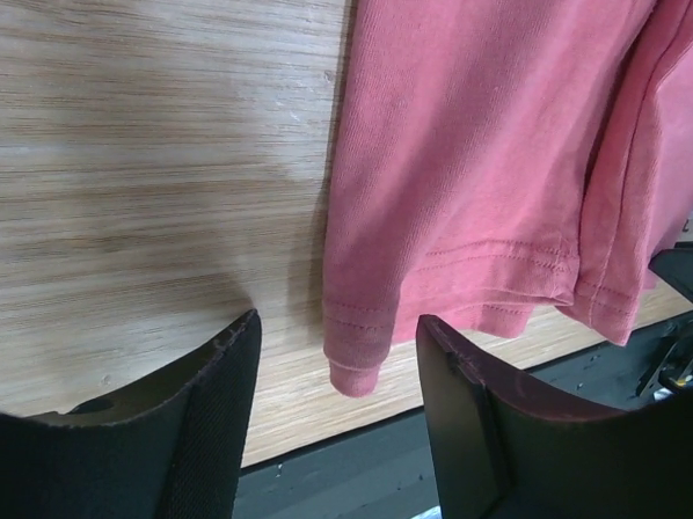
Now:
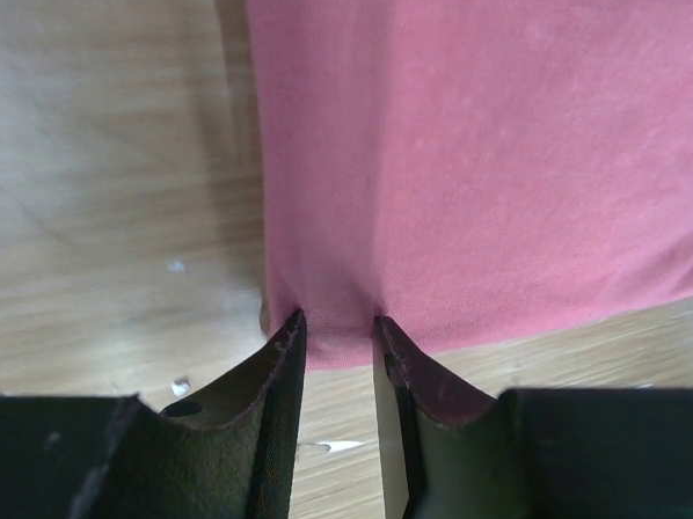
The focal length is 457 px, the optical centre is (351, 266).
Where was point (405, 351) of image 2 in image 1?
on the gripper
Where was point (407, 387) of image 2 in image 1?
on the gripper
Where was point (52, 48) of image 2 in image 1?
out of view
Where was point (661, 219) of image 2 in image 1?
out of view
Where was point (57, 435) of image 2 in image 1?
on the gripper
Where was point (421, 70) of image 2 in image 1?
out of view
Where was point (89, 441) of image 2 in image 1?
on the gripper
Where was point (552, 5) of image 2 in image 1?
out of view
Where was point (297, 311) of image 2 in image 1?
on the gripper
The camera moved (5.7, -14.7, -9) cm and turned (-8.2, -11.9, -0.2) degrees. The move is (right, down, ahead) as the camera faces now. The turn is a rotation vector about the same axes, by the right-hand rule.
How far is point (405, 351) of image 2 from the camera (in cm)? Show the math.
Match in image 1: it moves with the camera, so can't triangulate
Estimated depth ≈ 10.6 cm
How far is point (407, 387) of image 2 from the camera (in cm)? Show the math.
Match in image 1: it moves with the camera, so can't triangulate
Estimated depth ≈ 8.4 cm
